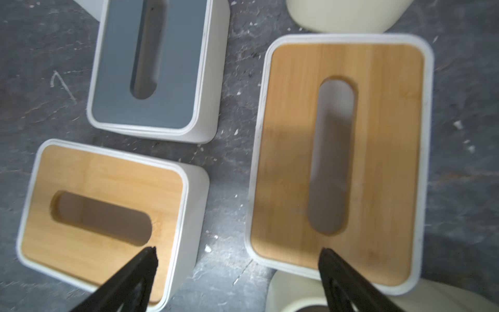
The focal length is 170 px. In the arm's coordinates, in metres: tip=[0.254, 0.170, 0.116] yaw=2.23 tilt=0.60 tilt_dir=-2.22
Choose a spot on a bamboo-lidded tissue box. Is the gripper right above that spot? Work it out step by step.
Bamboo-lidded tissue box: at (383, 151)
Where the gripper would land: (252, 230)
Gap right in the image ≈ 0.102 m
Gap up in the image ≈ 0.059 m
Image right, in the arm's axes = (cos(yaw), sin(yaw)) = (cos(2.23), sin(2.23)) = (-0.612, 0.790)
Image up, in the arm's axes = (-sin(yaw), cos(yaw)) = (-0.790, -0.612)
Move = gap right × image right + gap up × image up = 0.102 × (-0.612, 0.790) + 0.059 × (-0.790, -0.612) = (-0.109, 0.044) m
Goal = tip + move = (0.254, 0.170) + (-0.109, 0.044) = (0.145, 0.214) m
Distance to move = √((-0.109)² + 0.044²) = 0.118 m
Lined up (within 0.02 m)? 0.118 ≥ 0.02, so no
